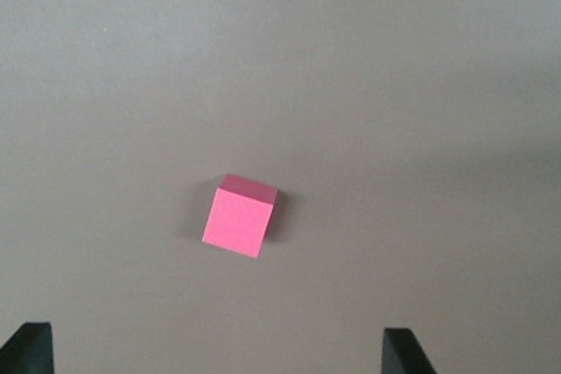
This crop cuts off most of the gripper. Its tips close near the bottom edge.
- Is the gap between the fingertips and the pink block smaller than 80 centimeters? Answer in JSON.
- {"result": true}
